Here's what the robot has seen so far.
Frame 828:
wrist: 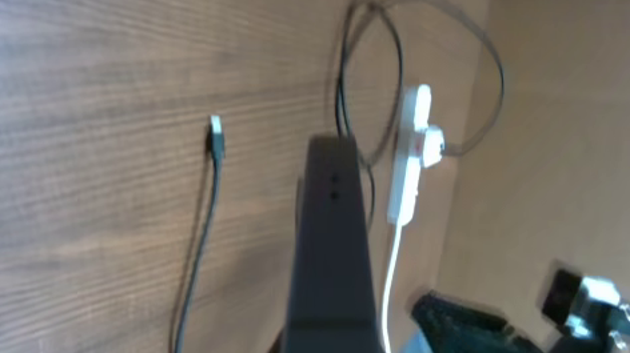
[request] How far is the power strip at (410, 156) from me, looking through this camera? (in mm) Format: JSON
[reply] {"answer_mm": 636}
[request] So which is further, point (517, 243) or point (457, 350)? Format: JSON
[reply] {"answer": "point (517, 243)"}
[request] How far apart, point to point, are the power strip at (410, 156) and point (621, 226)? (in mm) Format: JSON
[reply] {"answer_mm": 550}
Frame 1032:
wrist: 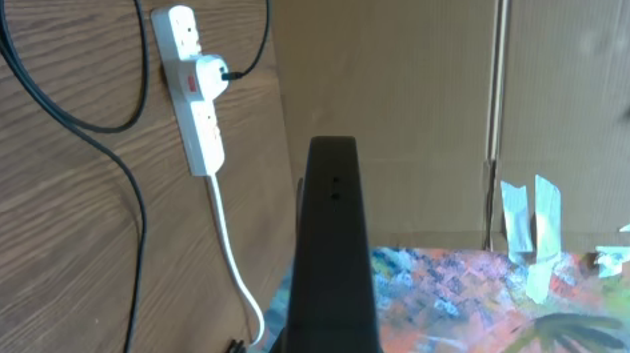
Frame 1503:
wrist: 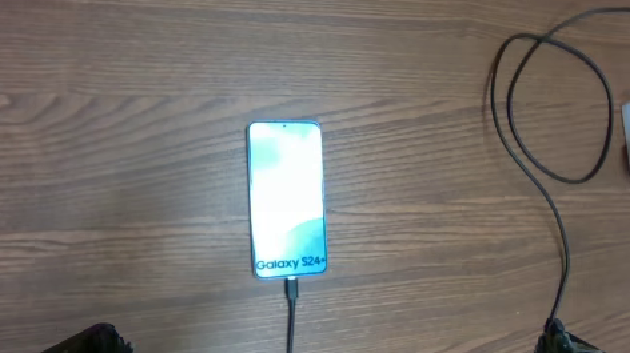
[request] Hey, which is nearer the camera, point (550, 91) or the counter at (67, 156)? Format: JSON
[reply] {"answer": "counter at (67, 156)"}
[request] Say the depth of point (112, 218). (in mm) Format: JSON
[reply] {"answer_mm": 408}
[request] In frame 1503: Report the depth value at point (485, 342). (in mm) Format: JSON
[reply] {"answer_mm": 492}
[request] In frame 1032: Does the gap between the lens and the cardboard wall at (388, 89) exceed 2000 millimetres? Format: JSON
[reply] {"answer": false}
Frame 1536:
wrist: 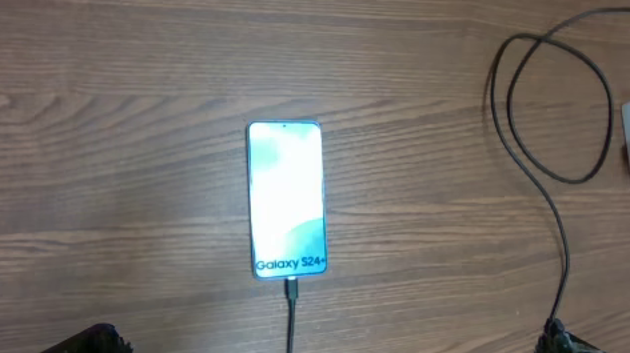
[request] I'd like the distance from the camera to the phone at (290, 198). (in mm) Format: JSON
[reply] {"answer_mm": 445}
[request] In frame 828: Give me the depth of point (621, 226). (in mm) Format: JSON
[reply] {"answer_mm": 851}
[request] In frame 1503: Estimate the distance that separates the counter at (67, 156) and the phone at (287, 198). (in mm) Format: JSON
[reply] {"answer_mm": 206}
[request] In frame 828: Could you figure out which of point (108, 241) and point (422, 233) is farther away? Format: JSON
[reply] {"answer": "point (422, 233)"}
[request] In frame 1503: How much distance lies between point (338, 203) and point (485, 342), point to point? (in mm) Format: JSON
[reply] {"answer_mm": 244}
